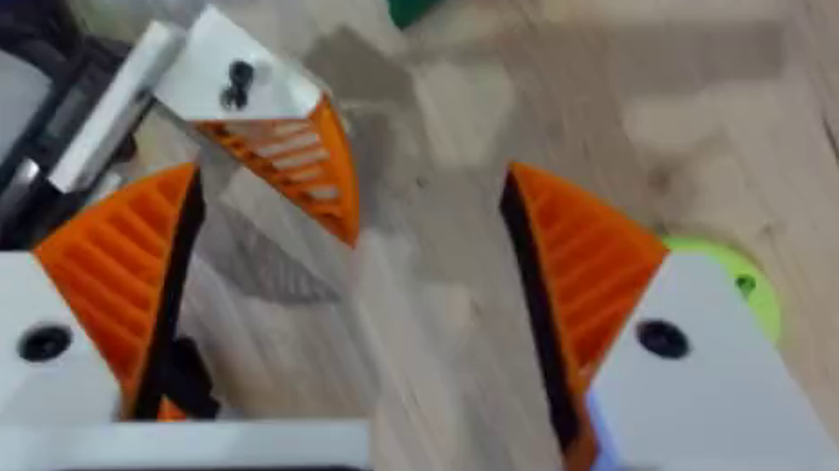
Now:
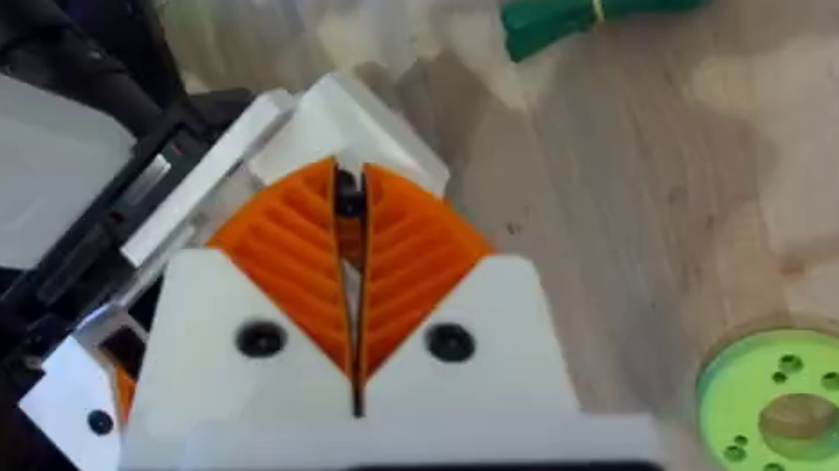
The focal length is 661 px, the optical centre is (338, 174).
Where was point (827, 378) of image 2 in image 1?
hidden
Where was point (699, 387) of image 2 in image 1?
hidden
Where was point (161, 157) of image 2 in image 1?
[75, 90]
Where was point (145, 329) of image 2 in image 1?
hidden
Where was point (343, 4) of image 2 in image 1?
out of view
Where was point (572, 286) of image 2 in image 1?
[478, 226]
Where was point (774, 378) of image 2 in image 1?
hidden
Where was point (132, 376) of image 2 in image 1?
hidden
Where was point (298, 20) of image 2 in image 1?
hidden
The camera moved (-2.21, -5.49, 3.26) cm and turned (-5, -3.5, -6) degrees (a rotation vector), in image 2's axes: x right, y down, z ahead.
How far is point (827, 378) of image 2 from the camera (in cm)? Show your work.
Match in image 1: hidden, so can't triangulate
Estimated depth ≈ 32.3 cm
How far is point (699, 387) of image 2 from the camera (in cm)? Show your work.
Match in image 1: hidden, so can't triangulate
Estimated depth ≈ 35.3 cm
